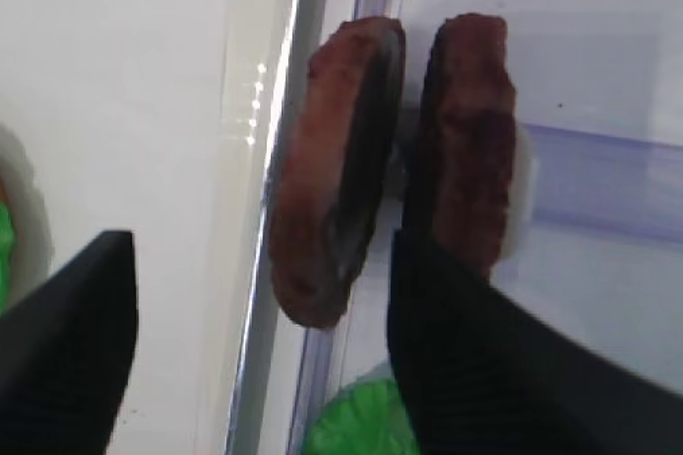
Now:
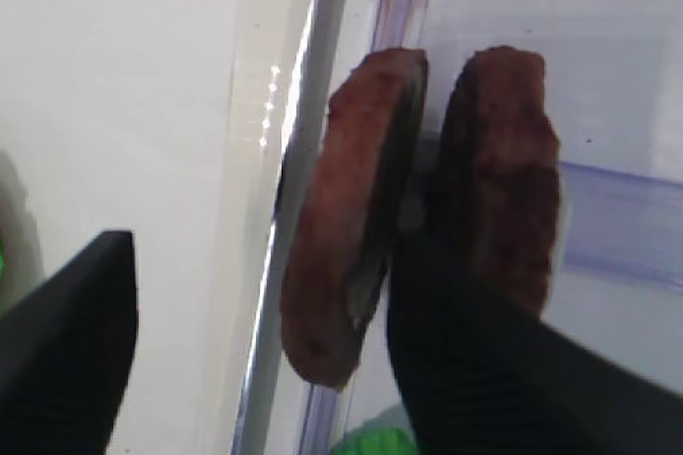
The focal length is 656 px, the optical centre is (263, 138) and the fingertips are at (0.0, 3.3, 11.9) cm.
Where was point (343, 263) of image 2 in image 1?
[324, 205]
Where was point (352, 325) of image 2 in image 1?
[337, 271]
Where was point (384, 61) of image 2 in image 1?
[359, 26]
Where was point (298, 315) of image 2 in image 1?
[285, 257]
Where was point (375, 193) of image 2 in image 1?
[351, 143]
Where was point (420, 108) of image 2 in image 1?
[400, 78]
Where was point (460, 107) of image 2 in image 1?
[432, 71]
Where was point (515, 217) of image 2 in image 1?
[475, 156]
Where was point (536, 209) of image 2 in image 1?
[494, 148]
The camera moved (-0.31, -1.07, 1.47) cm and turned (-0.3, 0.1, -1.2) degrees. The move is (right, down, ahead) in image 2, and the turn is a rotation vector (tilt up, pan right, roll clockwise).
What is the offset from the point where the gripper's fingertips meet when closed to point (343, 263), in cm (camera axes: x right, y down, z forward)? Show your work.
Same point in image 1: (324, 205)
Lens distortion: small
Corrected for the turn = (324, 205) rotated by (0.3, -0.1, 1.2) degrees = (321, 203)
Parallax in y = 203 − 263 = -60 px
Pixels from centre = 203 − 138 = 65 px
Depth = (focal length × move down − pixels from centre × move ahead) / parallax = (656 × (-1.07) − 65 × 1.47) / (-60) = (-701.92 − 95.55) / (-60) = -797.47 / (-60) = 13.3 cm
Right of the camera = (x − centre x) × depth / focal length = (343 − 263) × 13.3 / 656 = 1.6 cm
Down from the camera = (y − centre y) × depth / focal length = (263 − 138) × 13.3 / 656 = 2.5 cm
From the fingertips = (right, down, depth) − fingertips = (1.6, 2.5, 13.3) − (0.0, 3.3, 11.9) = (1.6, -0.8, 1.4) cm
If I closed now, would that point be between the fingertips? no
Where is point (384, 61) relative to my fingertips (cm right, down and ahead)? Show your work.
Same point in image 1: (359, 26)
Lens distortion: small
Corrected for the turn = (359, 26) rotated by (0.3, -0.1, 1.2) degrees = (360, 25)
Parallax in y = 25 − 61 = -36 px
Pixels from centre = 25 − 138 = -113 px
Depth = (focal length × move down − pixels from centre × move ahead) / parallax = (656 × (-1.07) − (-113) × 1.47) / (-36) = (-701.92 − (-166.11)) / (-36) = -535.81 / (-36) = 14.9 cm
Right of the camera = (x − centre x) × depth / focal length = (384 − 263) × 14.9 / 656 = 2.7 cm
Down from the camera = (y − centre y) × depth / focal length = (61 − 138) × 14.9 / 656 = -1.7 cm
From the fingertips = (right, down, depth) − fingertips = (2.7, -1.7, 14.9) − (0.0, 3.3, 11.9) = (2.7, -5.0, 3.0) cm
If I closed now, would that point be between the fingertips? no
